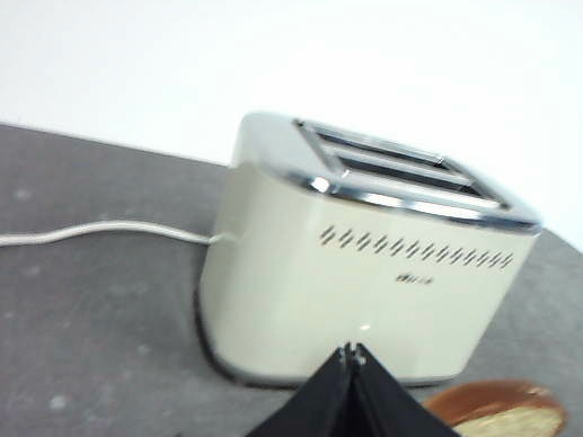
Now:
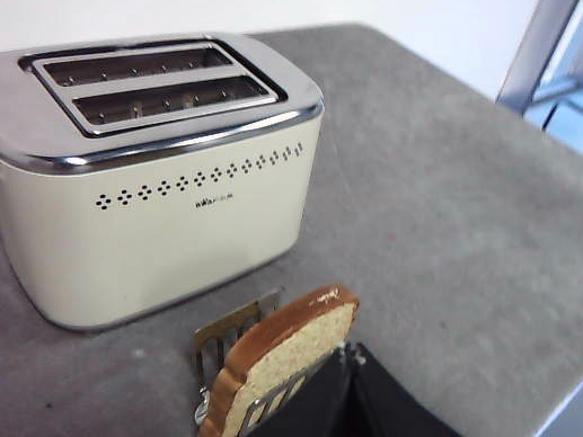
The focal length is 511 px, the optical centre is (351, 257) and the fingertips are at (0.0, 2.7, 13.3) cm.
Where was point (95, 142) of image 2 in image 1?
[340, 179]
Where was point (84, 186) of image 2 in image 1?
[317, 213]
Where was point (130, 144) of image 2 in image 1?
[370, 191]
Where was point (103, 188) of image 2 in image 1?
[332, 222]
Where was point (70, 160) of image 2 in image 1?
[317, 183]
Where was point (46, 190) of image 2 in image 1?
[287, 208]
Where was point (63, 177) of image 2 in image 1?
[306, 198]
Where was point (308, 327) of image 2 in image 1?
[512, 417]
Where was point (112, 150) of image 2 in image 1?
[354, 190]
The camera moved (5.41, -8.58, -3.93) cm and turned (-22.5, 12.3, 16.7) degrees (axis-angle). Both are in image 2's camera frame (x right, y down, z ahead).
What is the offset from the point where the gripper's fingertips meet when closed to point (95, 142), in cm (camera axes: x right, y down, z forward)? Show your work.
In image 1: (340, 179)
Lens distortion: small
With the camera's turn undone = (340, 179) rotated by (22.5, -12.3, -16.7) degrees = (158, -31)
Shift in y = -31 − 142 = -173 px
Pixels from centre = -31 − 257 = -288 px
Depth = (focal length × move down − pixels from centre × move ahead) ÷ shift = (511 × (-8.58) − (-288) × (-3.93)) ÷ (-173) = (-4384.38 − 1131.84) ÷ (-173) = -5516.22 ÷ (-173) = 31.9 cm
Right of the camera = (x − centre x) × depth ÷ focal length = (95 − 351) × 31.9 ÷ 511 = -16.0 cm
Down from the camera = (y − centre y) × depth ÷ focal length = (142 − 257) × 31.9 ÷ 511 = -7.2 cm
From the fingertips = (right, down, depth) − fingertips = (-16.0, -7.2, 31.9) − (0.0, 2.7, 13.3) = (-16.0, -9.9, 18.6) cm
Between the fingers? no
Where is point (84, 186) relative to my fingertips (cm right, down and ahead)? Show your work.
In image 1: (317, 213)
Lens distortion: small
With the camera's turn undone = (317, 213) rotated by (22.5, -12.3, -16.7) degrees = (146, 19)
Shift in y = 19 − 186 = -167 px
Pixels from centre = 19 − 257 = -238 px
Depth = (focal length × move down − pixels from centre × move ahead) ÷ shift = (511 × (-8.58) − (-238) × (-3.93)) ÷ (-167) = (-4384.38 − 935.34) ÷ (-167) = -5319.72 ÷ (-167) = 31.9 cm
Right of the camera = (x − centre x) × depth ÷ focal length = (84 − 351) × 31.9 ÷ 511 = -16.7 cm
Down from the camera = (y − centre y) × depth ÷ focal length = (186 − 257) × 31.9 ÷ 511 = -4.4 cm
From the fingertips = (right, down, depth) − fingertips = (-16.7, -4.4, 31.9) − (0.0, 2.7, 13.3) = (-16.7, -7.1, 18.6) cm
Between the fingers? no
